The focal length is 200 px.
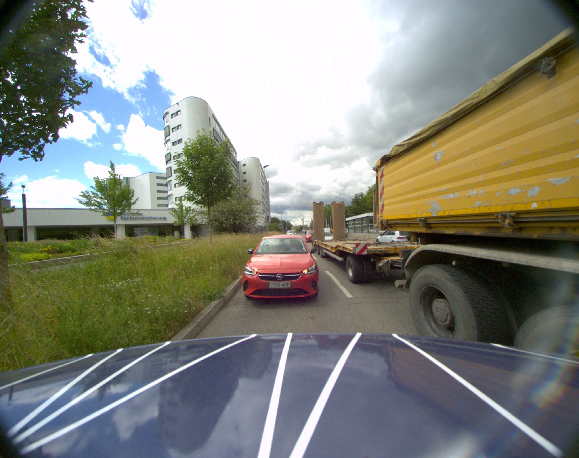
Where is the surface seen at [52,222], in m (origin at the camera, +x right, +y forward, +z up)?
(-33.86, 28.93, 1.24)

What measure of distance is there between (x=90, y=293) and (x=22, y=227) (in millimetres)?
43181

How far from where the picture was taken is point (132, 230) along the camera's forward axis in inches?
1721

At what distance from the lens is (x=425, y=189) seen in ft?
7.58

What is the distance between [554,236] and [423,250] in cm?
171

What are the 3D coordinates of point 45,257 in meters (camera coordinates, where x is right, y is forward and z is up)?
(-12.76, 10.58, -1.39)

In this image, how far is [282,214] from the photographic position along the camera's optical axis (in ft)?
185

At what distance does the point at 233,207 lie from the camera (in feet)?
64.7

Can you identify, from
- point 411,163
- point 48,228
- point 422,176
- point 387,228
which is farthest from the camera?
point 48,228

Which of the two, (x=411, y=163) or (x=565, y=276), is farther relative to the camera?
(x=411, y=163)

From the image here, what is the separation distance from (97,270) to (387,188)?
26.7ft

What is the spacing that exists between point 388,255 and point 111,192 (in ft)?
64.0

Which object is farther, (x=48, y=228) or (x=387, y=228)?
(x=48, y=228)

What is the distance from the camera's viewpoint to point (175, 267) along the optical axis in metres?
5.74

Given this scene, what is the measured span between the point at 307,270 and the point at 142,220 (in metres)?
39.3

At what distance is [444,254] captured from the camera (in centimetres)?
286

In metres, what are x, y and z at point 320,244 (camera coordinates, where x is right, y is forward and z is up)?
(1.56, 10.57, -0.70)

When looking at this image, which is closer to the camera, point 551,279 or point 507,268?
point 551,279

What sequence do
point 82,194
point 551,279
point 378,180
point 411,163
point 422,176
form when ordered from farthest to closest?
1. point 82,194
2. point 378,180
3. point 411,163
4. point 422,176
5. point 551,279

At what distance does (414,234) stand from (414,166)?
0.85 m

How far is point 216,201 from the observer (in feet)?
35.1

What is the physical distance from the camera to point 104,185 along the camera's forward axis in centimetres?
1533

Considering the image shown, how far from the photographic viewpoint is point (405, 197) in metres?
2.70
